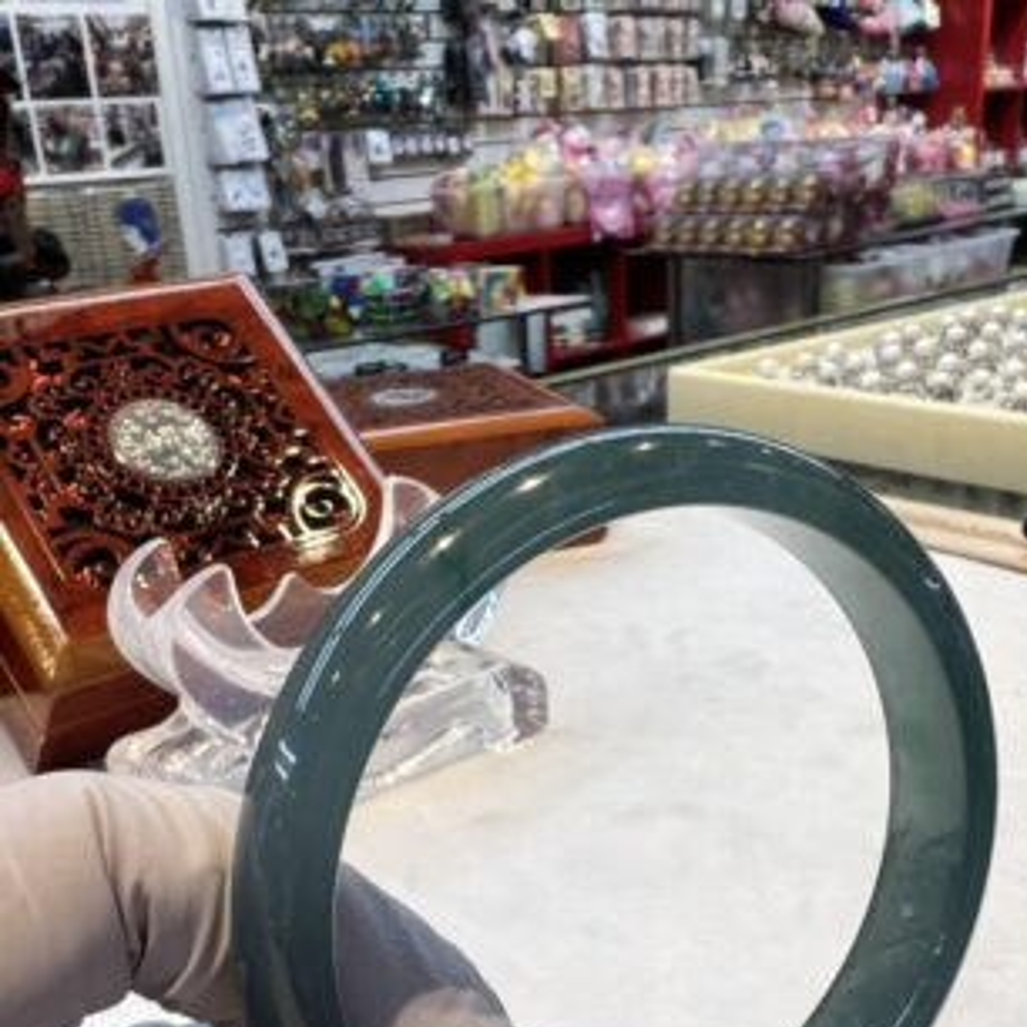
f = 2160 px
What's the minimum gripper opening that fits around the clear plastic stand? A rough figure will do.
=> About 66 mm across.
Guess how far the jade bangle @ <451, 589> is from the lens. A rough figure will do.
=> Approximately 211 mm.
